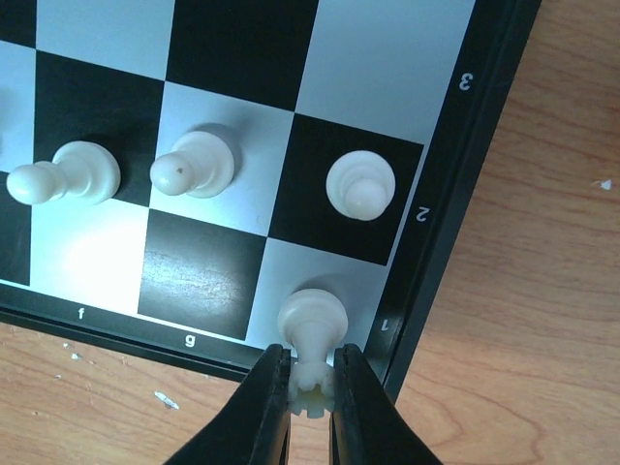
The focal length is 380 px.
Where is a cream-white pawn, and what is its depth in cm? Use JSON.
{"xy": [360, 184], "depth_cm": 7.2}
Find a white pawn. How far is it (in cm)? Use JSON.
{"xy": [197, 169], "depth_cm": 7.8}
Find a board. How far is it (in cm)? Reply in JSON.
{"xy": [181, 281], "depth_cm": 10.4}
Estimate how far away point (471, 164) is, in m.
0.091
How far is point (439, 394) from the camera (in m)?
0.127
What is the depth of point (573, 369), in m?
0.121
